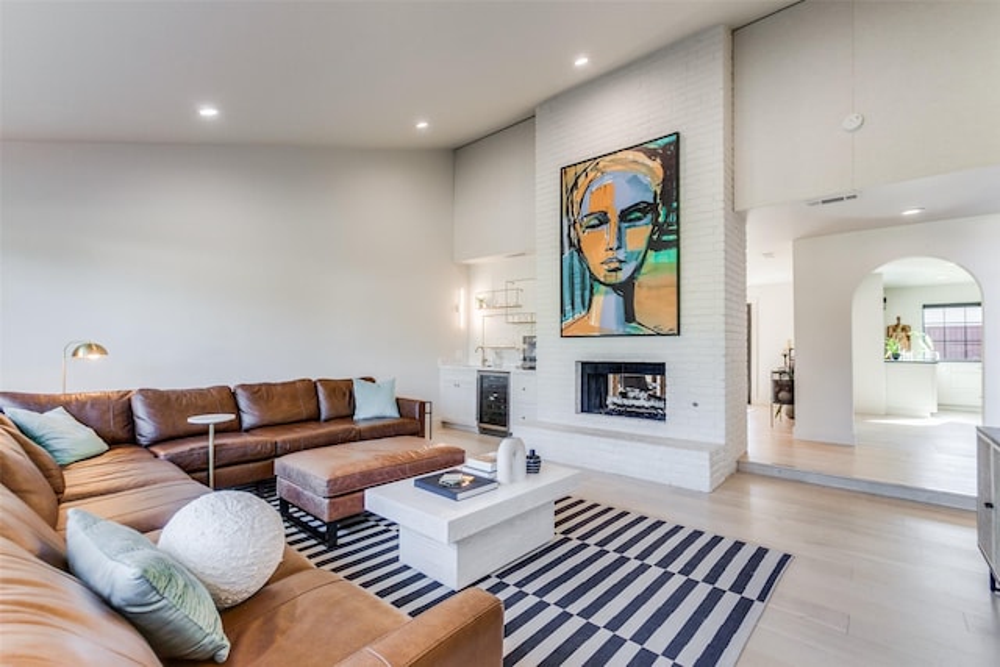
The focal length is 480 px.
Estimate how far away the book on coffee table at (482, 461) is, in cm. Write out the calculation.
Edges: (464, 465), (496, 459)
Actual span ≈ 19.7 cm
Span in pixels = √((496 − 464)² + (465 − 459)²) = 33 px
Depth = focal length × actual span ÷ span in pixels = 480 × 19.7 ÷ 33 = 286.5 cm
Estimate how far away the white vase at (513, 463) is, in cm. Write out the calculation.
Edges: (511, 436), (511, 483)
Actual span ≈ 27.7 cm
Span in pixels = 483 − 436 = 47 px
Depth = focal length × actual span ÷ span in pixels = 480 × 27.7 ÷ 47 = 282.9 cm
